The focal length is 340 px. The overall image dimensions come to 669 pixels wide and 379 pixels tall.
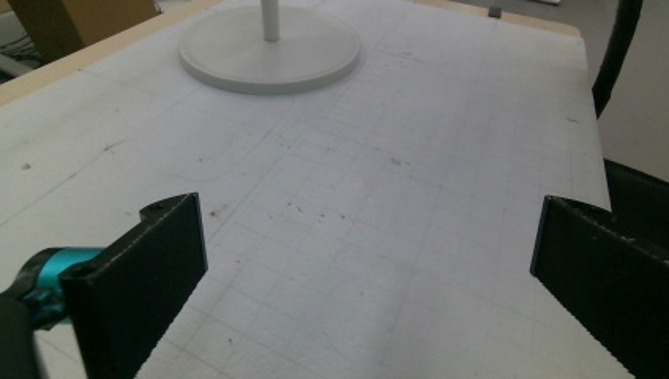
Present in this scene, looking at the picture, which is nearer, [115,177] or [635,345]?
[635,345]

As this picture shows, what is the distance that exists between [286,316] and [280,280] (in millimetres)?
23

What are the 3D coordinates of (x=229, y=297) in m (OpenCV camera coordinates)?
(-0.060, 0.061, 0.194)

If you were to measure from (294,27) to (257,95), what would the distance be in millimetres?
147

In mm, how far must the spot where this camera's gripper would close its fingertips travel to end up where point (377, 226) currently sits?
126

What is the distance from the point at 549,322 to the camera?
0.196m

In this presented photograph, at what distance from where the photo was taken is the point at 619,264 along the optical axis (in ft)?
0.214

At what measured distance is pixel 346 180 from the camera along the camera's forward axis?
10.47 inches

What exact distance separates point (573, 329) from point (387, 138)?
0.628 ft

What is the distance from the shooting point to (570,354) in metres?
0.184

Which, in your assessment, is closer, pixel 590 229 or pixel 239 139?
pixel 590 229

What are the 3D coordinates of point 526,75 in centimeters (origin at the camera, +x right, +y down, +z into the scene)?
(23.5, -14.1, 41.8)

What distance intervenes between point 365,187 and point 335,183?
2.3 cm

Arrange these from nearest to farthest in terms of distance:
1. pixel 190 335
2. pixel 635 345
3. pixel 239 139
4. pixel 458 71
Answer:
pixel 635 345
pixel 190 335
pixel 239 139
pixel 458 71

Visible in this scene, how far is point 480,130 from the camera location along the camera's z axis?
32.6 centimetres

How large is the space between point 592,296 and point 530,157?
267mm

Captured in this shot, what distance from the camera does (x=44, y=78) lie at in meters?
0.339

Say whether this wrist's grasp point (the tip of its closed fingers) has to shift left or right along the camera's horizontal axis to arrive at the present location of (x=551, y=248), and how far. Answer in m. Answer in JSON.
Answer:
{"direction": "right", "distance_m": 0.043}

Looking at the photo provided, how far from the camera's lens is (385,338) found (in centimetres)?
18.4

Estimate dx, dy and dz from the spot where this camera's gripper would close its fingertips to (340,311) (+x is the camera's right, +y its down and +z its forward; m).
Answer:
(-0.007, 0.061, 0.079)

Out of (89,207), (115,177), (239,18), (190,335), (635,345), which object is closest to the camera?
(635,345)

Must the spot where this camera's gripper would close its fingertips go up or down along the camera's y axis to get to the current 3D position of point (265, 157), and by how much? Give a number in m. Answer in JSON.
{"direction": "up", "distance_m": 0.034}

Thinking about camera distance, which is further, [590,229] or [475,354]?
[475,354]

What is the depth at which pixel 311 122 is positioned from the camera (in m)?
0.317

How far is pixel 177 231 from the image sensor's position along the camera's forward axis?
3.17 inches

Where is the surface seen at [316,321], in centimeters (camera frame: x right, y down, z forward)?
(-1.0, 7.2, 18.8)

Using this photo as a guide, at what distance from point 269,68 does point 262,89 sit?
3.3 cm
